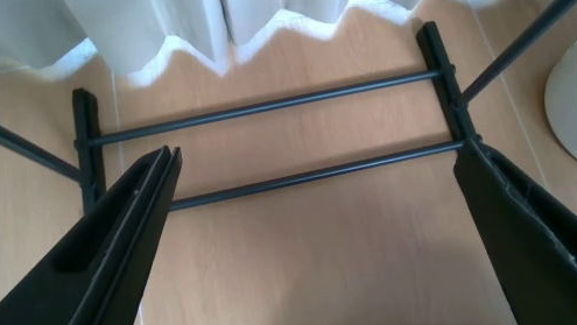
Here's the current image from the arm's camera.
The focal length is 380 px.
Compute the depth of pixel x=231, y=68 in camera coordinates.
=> 0.833 metres
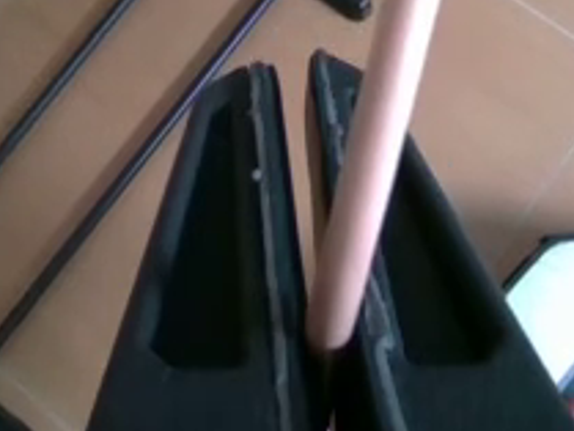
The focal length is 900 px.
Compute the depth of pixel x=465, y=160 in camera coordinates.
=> 1.222 metres
